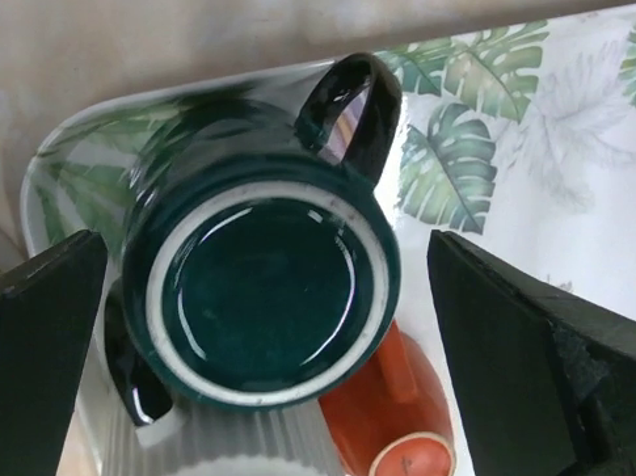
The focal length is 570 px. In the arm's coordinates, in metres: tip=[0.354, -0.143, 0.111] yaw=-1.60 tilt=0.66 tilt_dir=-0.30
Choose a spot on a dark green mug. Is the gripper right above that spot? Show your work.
Dark green mug: pixel (265, 298)
Going straight down, the gripper lands at: (260, 239)
Offset right in the image: about 0.002 m
Offset up in the image: about -0.018 m
Image right, in the arm's axes = (cos(yaw), sin(yaw)) = (cos(-1.60), sin(-1.60)) = (-0.029, -1.000)
Image up, in the arm's axes = (-sin(yaw), cos(yaw)) = (1.000, -0.029)
Move = offset right * image right + offset up * image up = 0.002 * (-0.029, -1.000) + (-0.018) * (1.000, -0.029) = (-0.018, -0.001) m
New position = tip + move = (0.354, -0.143) + (-0.018, -0.001) = (0.336, -0.144) m
Distance to move = sqrt((-0.018)^2 + (-0.001)^2) = 0.018 m
Lined up (within 0.02 m)? 0.018 < 0.02, so yes
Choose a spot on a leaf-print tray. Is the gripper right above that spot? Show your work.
Leaf-print tray: pixel (616, 160)
Going straight down, the gripper lands at: (260, 239)
Offset right in the image: about 0.192 m
Offset up in the image: about -0.002 m
Image right, in the arm's axes = (cos(yaw), sin(yaw)) = (cos(-1.60), sin(-1.60)) = (-0.029, -1.000)
Image up, in the arm's axes = (-sin(yaw), cos(yaw)) = (1.000, -0.029)
Move = offset right * image right + offset up * image up = 0.192 * (-0.029, -1.000) + (-0.002) * (1.000, -0.029) = (-0.008, -0.192) m
New position = tip + move = (0.354, -0.143) + (-0.008, -0.192) = (0.346, -0.335) m
Distance to move = sqrt((-0.008)^2 + (-0.192)^2) = 0.192 m
Lined up (within 0.02 m)? 0.192 >= 0.02, so no
